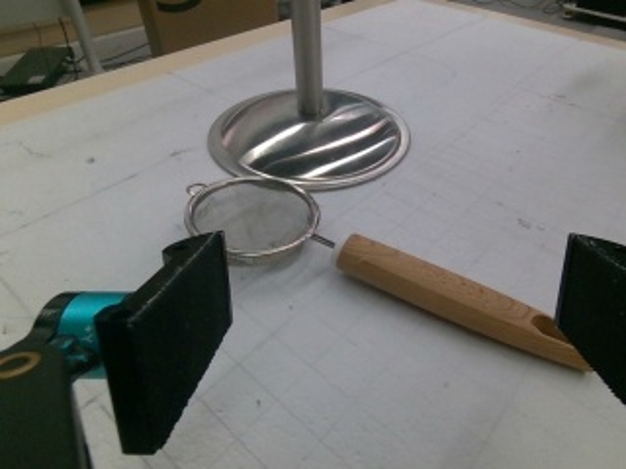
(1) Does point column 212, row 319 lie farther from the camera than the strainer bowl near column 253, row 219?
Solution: No
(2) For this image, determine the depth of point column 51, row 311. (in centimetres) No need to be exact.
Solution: Its depth is about 8 cm.
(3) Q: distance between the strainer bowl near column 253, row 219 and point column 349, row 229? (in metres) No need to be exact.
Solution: It's about 0.06 m.
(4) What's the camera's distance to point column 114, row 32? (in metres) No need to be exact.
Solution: The camera is 2.39 m from point column 114, row 32.
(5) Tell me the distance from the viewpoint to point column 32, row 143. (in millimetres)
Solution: Maybe 316 mm.
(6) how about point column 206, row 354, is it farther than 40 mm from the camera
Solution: Yes
